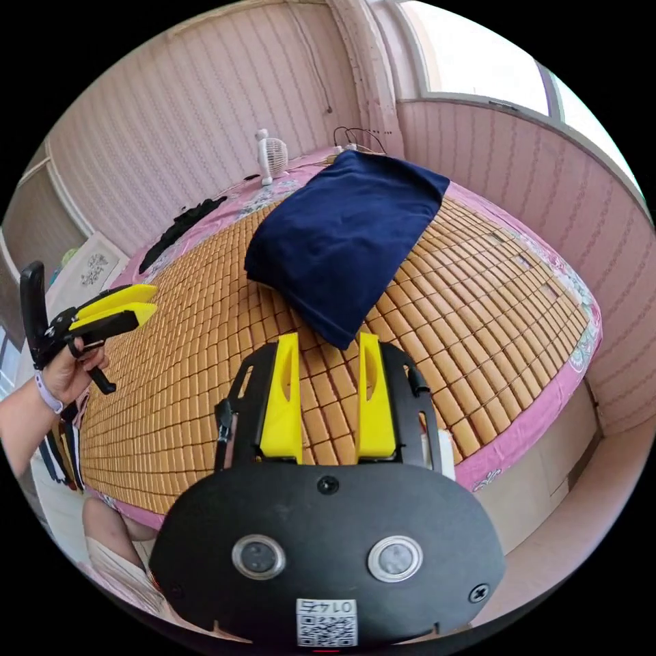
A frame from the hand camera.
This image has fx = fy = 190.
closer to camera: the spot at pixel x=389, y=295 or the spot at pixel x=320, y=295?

The spot at pixel x=320, y=295.

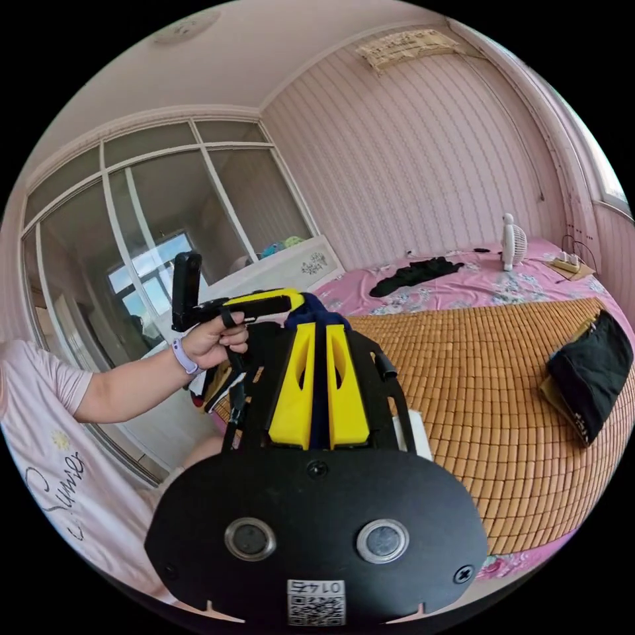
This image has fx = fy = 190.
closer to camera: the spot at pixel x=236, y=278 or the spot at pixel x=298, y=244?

The spot at pixel x=236, y=278.

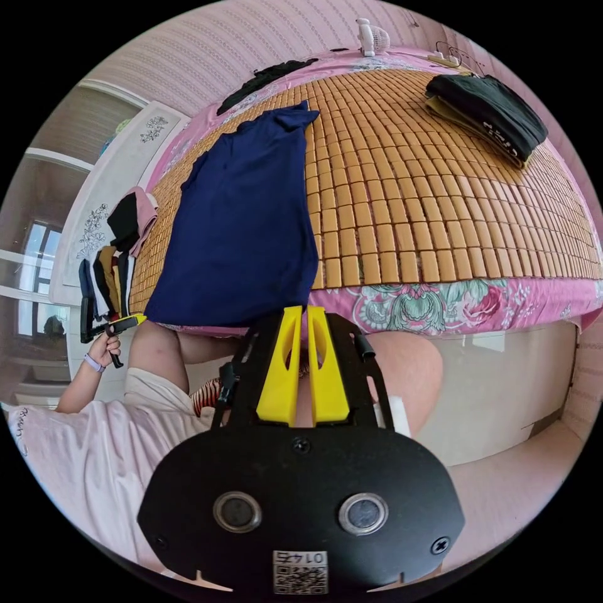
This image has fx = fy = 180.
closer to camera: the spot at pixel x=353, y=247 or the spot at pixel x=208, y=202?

The spot at pixel x=353, y=247.

